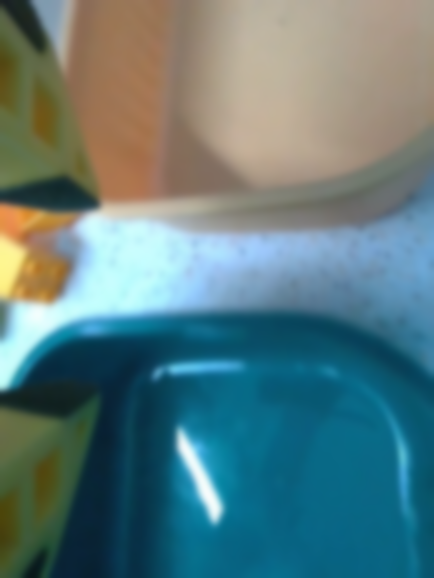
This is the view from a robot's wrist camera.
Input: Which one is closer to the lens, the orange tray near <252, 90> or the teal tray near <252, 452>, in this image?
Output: the teal tray
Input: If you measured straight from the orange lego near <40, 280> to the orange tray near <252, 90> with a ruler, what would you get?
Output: approx. 16.5 cm
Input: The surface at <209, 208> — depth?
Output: approx. 11.8 cm
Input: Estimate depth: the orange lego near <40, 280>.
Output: approx. 21.8 cm
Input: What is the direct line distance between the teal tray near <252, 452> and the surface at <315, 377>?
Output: approx. 4.5 cm
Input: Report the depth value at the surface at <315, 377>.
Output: approx. 15.0 cm
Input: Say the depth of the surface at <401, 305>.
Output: approx. 14.1 cm
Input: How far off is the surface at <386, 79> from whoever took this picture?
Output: approx. 15.6 cm
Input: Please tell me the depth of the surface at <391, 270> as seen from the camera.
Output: approx. 14.5 cm
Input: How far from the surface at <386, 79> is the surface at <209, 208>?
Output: approx. 11.0 cm
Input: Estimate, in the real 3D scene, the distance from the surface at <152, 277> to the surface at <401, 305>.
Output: approx. 12.5 cm
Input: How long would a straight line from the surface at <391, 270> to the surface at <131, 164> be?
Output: approx. 14.1 cm
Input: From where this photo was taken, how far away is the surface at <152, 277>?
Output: approx. 19.8 cm
